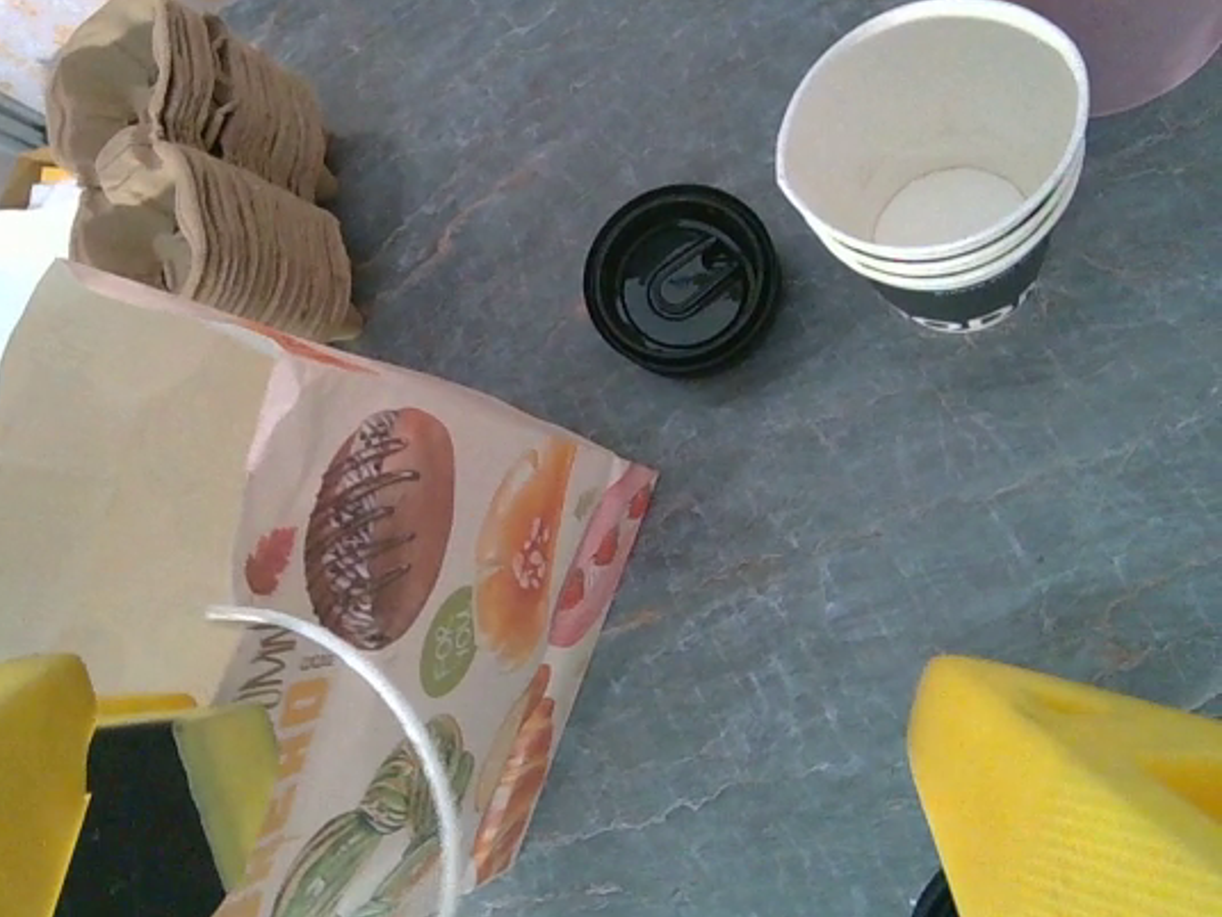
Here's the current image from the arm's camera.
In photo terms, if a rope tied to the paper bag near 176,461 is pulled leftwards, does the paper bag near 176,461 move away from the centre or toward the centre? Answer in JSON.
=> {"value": "away from the centre"}
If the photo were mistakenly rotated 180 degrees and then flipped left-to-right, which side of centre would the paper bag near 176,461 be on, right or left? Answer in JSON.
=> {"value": "left"}
